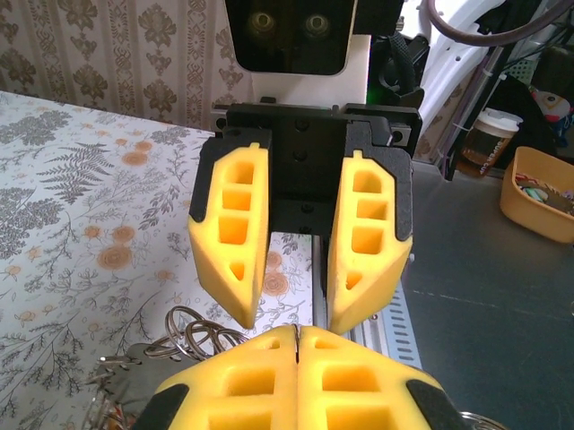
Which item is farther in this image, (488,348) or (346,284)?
(488,348)

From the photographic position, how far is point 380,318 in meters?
0.449

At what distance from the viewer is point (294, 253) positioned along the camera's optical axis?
1.660 ft

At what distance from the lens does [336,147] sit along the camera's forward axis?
155 mm

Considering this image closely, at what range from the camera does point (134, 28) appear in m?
0.639

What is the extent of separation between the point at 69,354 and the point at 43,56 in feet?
2.051

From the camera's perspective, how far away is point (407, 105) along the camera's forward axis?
260 millimetres

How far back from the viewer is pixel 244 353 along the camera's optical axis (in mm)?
75

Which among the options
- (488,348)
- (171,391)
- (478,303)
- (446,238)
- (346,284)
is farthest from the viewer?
(446,238)

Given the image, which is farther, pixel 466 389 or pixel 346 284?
pixel 466 389

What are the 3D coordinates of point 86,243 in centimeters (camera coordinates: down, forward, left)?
(3.5, 44.4, 26.1)

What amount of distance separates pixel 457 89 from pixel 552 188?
32.5 cm

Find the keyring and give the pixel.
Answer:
(195, 333)

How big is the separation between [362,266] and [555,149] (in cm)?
123.4

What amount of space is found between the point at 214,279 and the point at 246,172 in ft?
0.143

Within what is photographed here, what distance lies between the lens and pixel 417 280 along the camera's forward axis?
0.512 meters

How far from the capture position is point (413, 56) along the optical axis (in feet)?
0.882

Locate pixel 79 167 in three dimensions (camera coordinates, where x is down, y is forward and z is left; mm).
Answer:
(-75, 545, 331)
